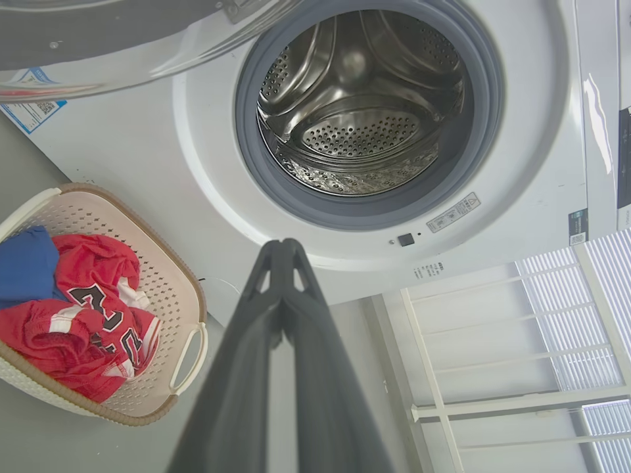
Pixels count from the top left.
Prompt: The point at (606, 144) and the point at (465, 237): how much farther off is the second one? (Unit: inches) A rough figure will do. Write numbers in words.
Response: Four inches

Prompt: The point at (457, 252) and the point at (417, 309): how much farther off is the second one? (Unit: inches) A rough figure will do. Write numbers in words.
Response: Fifty inches

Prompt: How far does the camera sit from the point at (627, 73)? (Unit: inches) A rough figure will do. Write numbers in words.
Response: Fourteen inches

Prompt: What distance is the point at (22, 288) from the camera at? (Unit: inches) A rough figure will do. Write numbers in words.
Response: Fifteen inches

